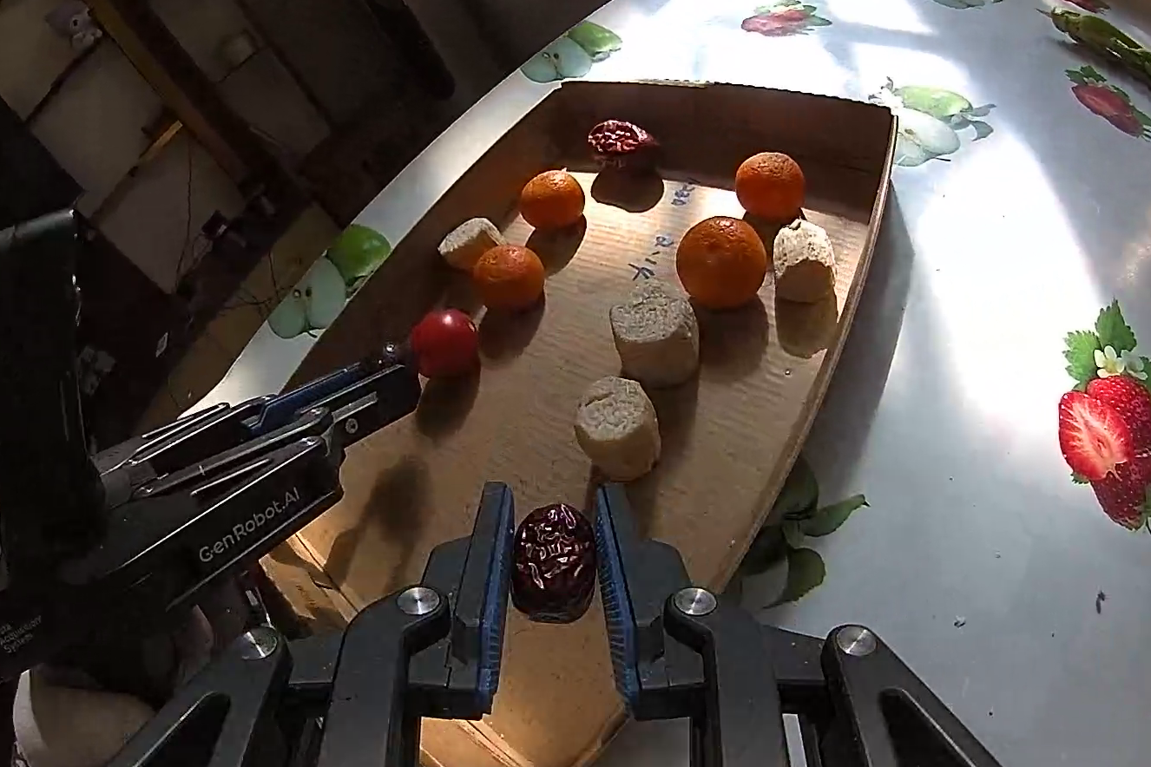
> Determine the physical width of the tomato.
Roughly 3.1 centimetres
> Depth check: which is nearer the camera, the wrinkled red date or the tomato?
The wrinkled red date
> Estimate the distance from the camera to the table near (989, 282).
Roughly 16.0 centimetres
